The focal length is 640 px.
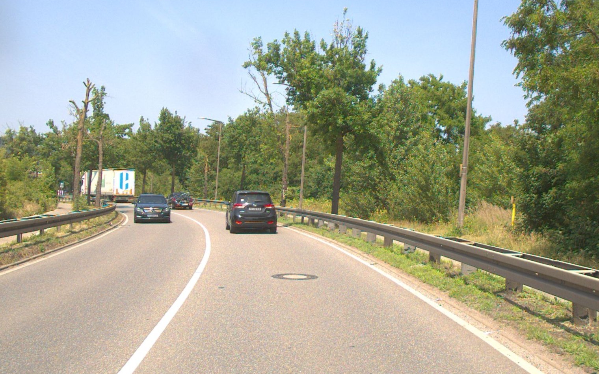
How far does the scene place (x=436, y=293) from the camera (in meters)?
9.57

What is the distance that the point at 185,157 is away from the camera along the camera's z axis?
71.4 m

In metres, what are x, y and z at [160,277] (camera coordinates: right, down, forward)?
(-2.50, 1.55, 11.48)

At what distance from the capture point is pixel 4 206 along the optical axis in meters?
27.4

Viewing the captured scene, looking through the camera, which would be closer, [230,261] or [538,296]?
[538,296]

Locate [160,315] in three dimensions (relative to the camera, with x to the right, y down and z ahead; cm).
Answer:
(-173, 152, 795)

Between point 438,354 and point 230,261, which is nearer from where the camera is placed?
point 438,354

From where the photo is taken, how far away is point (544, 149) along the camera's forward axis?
689 inches

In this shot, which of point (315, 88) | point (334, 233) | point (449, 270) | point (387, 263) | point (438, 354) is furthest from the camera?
point (315, 88)

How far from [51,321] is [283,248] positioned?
1020 cm

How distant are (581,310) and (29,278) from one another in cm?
908

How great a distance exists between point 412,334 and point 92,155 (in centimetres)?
4319

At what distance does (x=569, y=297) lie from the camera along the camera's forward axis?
6.57 m

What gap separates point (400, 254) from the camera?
1408 centimetres

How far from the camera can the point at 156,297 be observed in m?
9.33

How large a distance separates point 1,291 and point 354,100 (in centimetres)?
1662

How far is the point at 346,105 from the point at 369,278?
14356 mm

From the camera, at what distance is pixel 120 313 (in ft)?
26.8

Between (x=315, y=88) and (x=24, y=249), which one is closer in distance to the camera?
(x=24, y=249)

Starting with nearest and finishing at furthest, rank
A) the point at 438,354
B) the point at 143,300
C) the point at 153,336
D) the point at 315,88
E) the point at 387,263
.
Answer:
the point at 438,354, the point at 153,336, the point at 143,300, the point at 387,263, the point at 315,88

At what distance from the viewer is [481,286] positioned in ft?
30.6

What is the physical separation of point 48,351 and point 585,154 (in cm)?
1190

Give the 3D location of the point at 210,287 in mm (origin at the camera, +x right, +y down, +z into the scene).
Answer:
(-1429, 1534, 10246)
